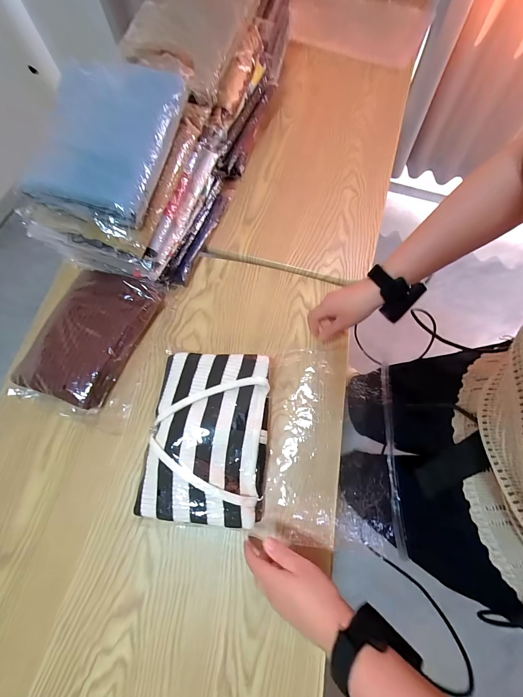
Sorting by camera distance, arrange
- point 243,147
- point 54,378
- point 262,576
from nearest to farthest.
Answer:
point 262,576, point 54,378, point 243,147

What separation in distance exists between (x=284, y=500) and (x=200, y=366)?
228 millimetres

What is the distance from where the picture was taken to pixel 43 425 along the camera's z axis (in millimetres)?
478

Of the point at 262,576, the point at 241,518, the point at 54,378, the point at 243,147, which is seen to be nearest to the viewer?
the point at 262,576

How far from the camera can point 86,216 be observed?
434 millimetres

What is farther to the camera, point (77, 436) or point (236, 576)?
point (77, 436)

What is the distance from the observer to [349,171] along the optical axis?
670mm

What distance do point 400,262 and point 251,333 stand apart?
0.267 metres

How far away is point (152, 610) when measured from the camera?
391 mm

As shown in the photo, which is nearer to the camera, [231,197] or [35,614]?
[35,614]

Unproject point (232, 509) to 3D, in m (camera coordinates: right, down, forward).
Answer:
(-0.039, 0.213, 0.382)

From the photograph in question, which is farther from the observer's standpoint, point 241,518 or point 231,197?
point 231,197

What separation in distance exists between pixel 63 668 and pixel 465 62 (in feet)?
6.156

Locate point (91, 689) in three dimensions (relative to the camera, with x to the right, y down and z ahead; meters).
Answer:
(-0.217, 0.434, 0.367)

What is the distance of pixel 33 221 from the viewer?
469 mm

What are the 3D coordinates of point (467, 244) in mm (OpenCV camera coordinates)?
(264, -134, 371)

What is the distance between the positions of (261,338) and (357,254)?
0.261 meters

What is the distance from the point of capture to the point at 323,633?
1.000 feet

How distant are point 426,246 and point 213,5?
54.4cm

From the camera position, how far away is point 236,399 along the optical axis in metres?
0.434

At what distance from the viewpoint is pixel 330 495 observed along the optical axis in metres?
0.426

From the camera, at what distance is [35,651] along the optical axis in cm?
38.0

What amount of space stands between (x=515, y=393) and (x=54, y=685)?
0.632 m
